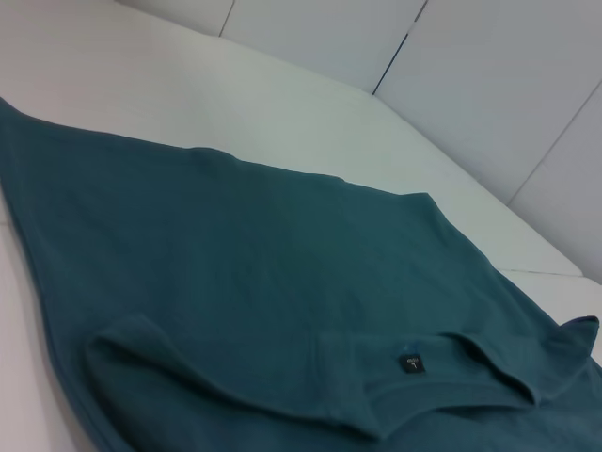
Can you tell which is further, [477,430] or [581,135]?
[581,135]

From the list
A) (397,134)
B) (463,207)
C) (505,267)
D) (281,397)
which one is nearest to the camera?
(281,397)

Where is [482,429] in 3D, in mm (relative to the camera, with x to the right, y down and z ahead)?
(127, 136, 394)

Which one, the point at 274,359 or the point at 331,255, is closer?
the point at 274,359

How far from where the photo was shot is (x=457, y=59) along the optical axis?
1091mm

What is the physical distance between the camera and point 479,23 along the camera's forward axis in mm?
1059

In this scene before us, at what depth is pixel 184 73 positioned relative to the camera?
28.60 inches

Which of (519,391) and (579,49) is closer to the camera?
(519,391)

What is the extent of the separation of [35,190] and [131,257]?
7.7cm

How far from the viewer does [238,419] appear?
29.8cm

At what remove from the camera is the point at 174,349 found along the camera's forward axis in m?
0.32

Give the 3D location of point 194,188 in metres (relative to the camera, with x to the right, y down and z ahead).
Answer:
(-0.084, -0.034, 0.480)

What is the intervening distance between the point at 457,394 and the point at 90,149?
32.9cm

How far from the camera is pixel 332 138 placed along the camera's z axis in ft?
2.65

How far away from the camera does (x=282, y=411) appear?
317 millimetres

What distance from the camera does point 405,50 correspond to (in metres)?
1.18

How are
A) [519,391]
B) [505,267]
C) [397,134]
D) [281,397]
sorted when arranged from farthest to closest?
[397,134] → [505,267] → [519,391] → [281,397]

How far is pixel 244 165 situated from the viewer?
0.56 meters

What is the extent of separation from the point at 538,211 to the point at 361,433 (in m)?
0.74

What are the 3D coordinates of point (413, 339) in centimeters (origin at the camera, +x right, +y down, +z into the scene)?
(9.2, 8.6, 44.8)

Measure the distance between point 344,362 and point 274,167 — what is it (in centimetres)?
26.9

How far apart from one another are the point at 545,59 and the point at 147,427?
93.0 cm

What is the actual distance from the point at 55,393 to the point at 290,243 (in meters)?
0.25
